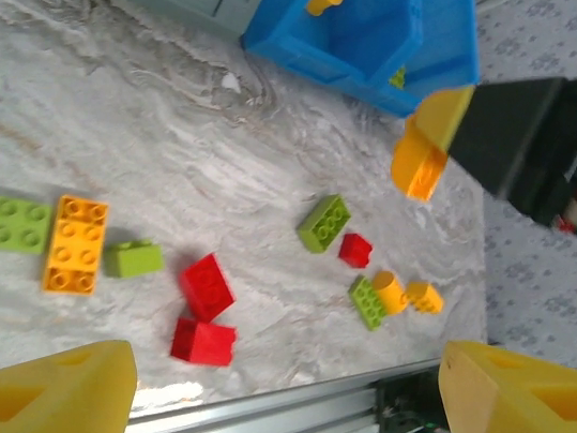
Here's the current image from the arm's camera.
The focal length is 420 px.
1. If x increases rightward in the image, is the image x of the red lego located at (x=203, y=284) minus the image x of the green lego located at (x=330, y=215) positive or negative?
Negative
2. Going left to right through the image, is the red lego located at (x=203, y=284) the first of the red lego located at (x=203, y=284) and the green lego located at (x=330, y=215) you would count?
Yes
3. Suppose you stand behind the camera facing the same way. Which shoulder, left or right, is the green brick located at (x=17, y=226) farther from?
Right
4. Annotating this image, I draw a line starting at the gripper and ending at the green brick located at (x=17, y=226). Does it head right or left?
Left
